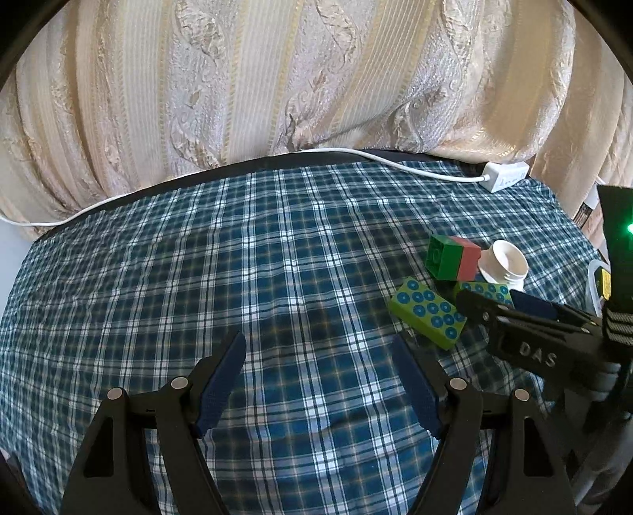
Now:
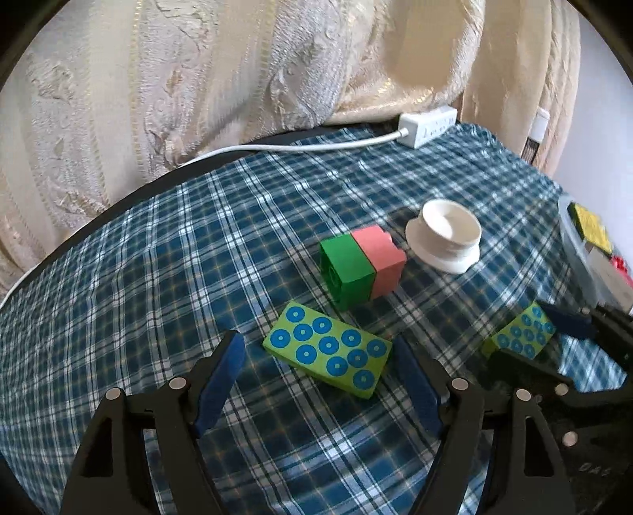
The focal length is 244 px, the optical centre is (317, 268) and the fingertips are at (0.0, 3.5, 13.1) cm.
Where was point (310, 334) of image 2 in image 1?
[422, 299]
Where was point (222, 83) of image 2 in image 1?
[362, 98]
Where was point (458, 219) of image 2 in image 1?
[514, 258]
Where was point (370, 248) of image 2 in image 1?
[466, 247]
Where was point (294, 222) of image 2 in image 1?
[405, 226]
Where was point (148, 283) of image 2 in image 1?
[283, 237]
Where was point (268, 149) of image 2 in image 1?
[379, 160]
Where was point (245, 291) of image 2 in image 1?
[371, 263]
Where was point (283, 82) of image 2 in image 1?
[407, 112]
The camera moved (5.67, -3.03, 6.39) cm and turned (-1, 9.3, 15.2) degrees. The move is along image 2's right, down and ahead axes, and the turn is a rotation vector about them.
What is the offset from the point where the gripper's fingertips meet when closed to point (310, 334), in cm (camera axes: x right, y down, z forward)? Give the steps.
Match in image 1: (422, 299)
Lens distortion: too large to triangulate
Depth by eye ≈ 11.8 cm
Right of the camera = (x - centre x) * depth / focal length = (310 - 317) * 11.8 / 244 = -0.3 cm
Down from the camera = (y - centre y) * depth / focal length = (334 - 268) * 11.8 / 244 = 3.2 cm
From the fingertips = (right, down, depth) - fingertips = (-0.3, 3.2, 11.8) - (0.0, 3.5, 13.1) = (-0.3, -0.3, -1.3) cm
Between the fingers? yes
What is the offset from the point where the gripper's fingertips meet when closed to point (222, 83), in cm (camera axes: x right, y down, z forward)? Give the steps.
Match in image 1: (362, 98)
Lens distortion: too large to triangulate
Depth by eye ≈ 19.4 cm
Right of the camera ≈ -10.3 cm
Down from the camera ≈ -20.2 cm
From the fingertips = (right, down, depth) - fingertips = (-10.3, -20.2, 19.4) - (0.0, 3.5, 13.1) = (-10.3, -23.7, 6.3) cm
Between the fingers? no
